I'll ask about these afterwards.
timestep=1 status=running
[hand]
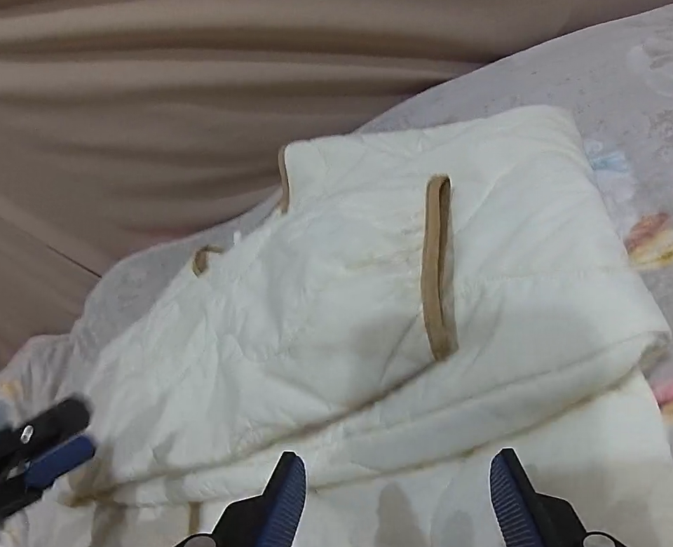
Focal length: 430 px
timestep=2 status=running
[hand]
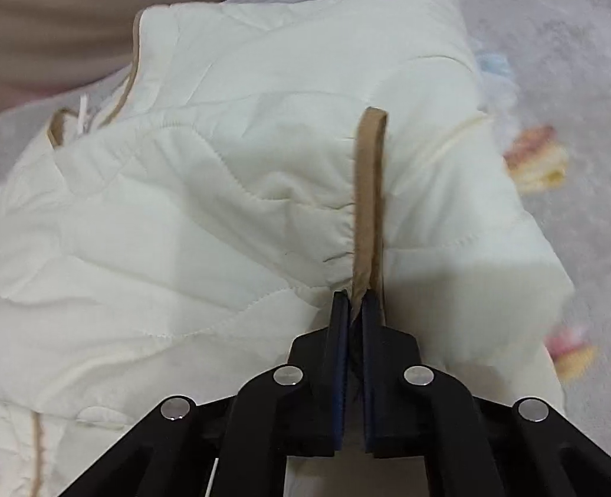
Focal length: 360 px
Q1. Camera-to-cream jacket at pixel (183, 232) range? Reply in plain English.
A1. The camera sees the cream jacket at pixel (183, 232) at a depth of 18.1 cm.

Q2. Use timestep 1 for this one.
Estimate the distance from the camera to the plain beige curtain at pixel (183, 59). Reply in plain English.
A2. The distance from the camera to the plain beige curtain at pixel (183, 59) is 39.6 cm.

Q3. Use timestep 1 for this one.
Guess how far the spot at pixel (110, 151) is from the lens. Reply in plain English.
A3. The spot at pixel (110, 151) lies at roughly 49.4 cm from the camera.

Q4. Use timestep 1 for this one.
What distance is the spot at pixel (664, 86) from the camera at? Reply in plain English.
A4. From the look of it, the spot at pixel (664, 86) is 23.5 cm from the camera.

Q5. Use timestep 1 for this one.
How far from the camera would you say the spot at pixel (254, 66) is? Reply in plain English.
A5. The spot at pixel (254, 66) sits 41.9 cm from the camera.

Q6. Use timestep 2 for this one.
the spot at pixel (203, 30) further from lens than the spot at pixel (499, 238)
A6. Yes.

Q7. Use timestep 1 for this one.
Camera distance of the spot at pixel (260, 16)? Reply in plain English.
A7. Looking through the camera, the spot at pixel (260, 16) is about 35.9 cm away.

